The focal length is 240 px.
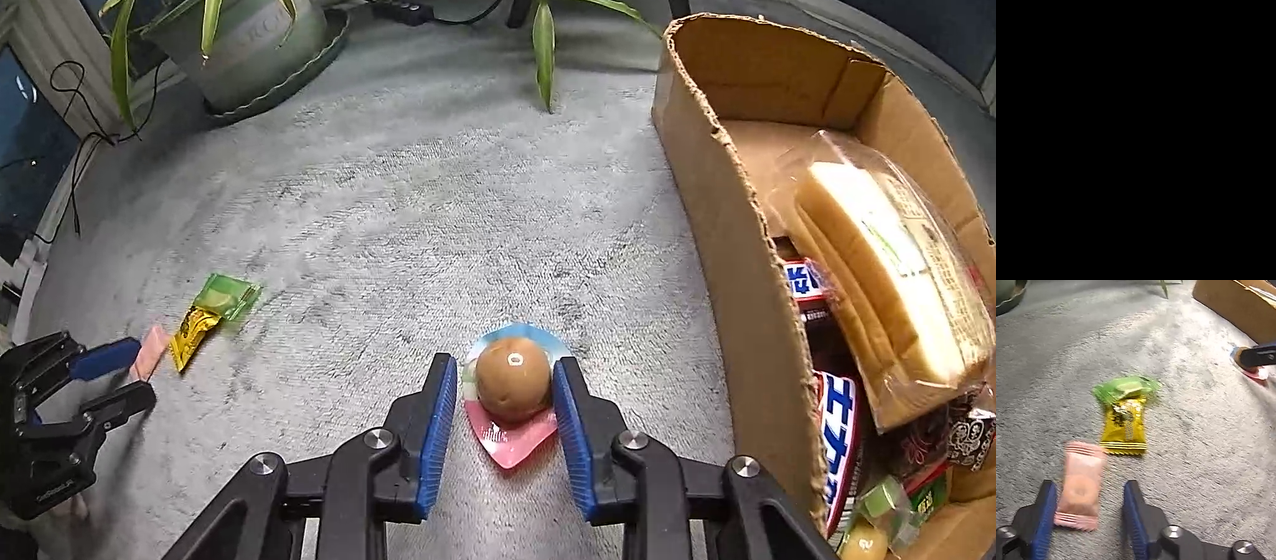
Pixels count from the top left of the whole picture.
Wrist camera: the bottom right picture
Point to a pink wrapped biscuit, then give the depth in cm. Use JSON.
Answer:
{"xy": [1079, 491], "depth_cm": 11.9}

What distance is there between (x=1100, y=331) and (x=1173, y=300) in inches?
5.81

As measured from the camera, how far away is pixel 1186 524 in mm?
128

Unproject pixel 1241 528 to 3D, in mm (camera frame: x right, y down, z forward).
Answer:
(72, 69, 135)

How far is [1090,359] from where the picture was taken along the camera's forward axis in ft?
0.615

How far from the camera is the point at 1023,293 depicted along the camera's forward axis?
21.9cm

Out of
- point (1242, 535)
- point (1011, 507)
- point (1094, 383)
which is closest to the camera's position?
point (1011, 507)

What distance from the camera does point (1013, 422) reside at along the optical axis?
13.7cm

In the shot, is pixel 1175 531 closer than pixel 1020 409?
Yes

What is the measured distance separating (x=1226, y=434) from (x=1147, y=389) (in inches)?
2.79

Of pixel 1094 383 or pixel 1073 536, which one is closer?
pixel 1073 536

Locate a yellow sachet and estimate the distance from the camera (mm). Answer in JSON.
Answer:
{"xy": [1126, 423], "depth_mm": 150}

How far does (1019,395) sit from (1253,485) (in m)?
0.179

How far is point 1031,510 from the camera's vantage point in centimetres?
8.7

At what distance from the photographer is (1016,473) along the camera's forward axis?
119 millimetres

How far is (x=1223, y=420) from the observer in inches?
7.31

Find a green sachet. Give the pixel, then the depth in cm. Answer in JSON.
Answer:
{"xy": [1126, 388], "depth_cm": 16.7}

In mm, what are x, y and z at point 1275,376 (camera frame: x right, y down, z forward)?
(174, -52, 255)

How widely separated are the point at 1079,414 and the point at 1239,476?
121 mm

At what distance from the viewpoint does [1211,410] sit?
187 mm
